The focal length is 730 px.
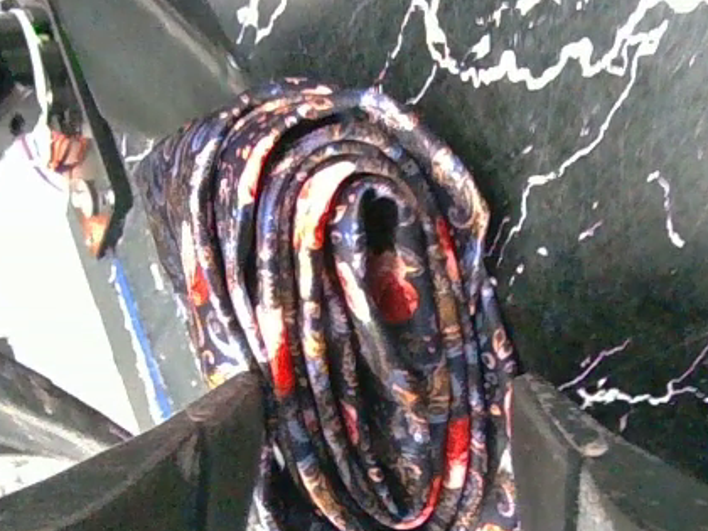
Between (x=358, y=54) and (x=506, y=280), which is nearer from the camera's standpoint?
(x=506, y=280)

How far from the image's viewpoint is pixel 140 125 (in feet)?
0.706

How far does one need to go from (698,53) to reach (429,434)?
8.8cm

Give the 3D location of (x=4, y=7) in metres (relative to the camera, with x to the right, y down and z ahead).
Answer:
(-0.175, -0.130, 0.391)

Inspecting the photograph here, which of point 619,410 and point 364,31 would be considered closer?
point 619,410

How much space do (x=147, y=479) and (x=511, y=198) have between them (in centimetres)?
9.1

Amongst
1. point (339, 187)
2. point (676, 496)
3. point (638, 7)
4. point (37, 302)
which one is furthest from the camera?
point (37, 302)

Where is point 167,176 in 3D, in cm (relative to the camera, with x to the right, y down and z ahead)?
(-4.3, -2.1, 17.8)

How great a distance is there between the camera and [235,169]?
0.158 meters

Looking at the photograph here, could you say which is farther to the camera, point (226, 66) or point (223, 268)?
point (226, 66)

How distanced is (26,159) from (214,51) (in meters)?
0.385

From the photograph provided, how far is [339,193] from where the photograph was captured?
0.150 metres

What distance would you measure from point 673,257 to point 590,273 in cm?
1.8

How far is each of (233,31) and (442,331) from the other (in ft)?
0.439

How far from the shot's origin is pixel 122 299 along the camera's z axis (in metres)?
0.399

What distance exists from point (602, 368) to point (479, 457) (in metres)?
0.034

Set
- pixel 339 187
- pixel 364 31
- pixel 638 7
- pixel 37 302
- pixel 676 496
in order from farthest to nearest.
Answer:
pixel 37 302, pixel 364 31, pixel 339 187, pixel 638 7, pixel 676 496

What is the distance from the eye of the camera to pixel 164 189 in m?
0.180

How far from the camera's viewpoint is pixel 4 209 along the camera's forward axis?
62.9 centimetres

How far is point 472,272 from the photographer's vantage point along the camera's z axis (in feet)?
0.509

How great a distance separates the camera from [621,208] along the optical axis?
12.7cm

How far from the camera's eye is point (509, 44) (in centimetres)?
14.2

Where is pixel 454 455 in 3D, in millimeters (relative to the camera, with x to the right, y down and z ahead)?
(21, 40, 152)
